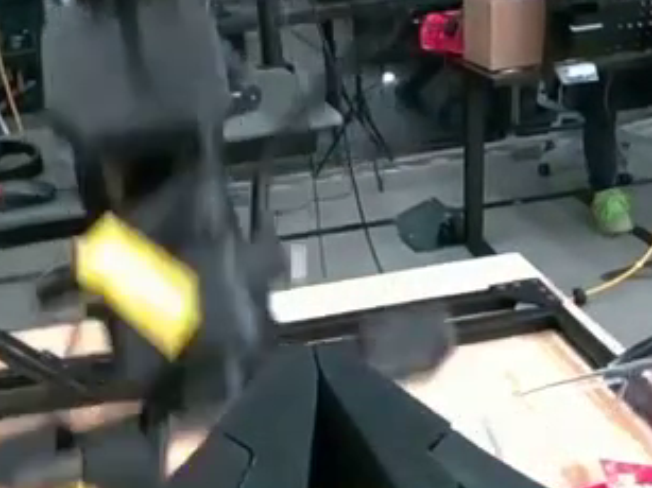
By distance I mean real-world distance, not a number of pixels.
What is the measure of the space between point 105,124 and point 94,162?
0.059ft

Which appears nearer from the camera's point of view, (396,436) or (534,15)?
(396,436)

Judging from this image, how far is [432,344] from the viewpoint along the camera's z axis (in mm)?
258

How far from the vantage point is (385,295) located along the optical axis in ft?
2.768

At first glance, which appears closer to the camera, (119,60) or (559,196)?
(119,60)

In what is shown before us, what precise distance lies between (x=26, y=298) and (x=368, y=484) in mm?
2906

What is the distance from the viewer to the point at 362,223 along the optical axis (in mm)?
3157

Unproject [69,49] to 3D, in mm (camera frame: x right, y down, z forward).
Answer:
(-89, -67, 229)

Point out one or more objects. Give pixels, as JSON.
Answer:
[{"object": "yellow packet", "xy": [139, 285]}]

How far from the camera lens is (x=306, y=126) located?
1083mm

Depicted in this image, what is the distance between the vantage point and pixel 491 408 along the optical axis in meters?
0.644

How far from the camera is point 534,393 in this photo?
65.9 cm

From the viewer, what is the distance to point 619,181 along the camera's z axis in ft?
10.350

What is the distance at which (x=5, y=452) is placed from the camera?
237 mm

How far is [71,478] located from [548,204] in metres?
3.151

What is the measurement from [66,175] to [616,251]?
7.222 ft

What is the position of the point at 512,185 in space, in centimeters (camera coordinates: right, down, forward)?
(87.4, -27.7, 338.3)

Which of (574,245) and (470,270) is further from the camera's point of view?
(574,245)
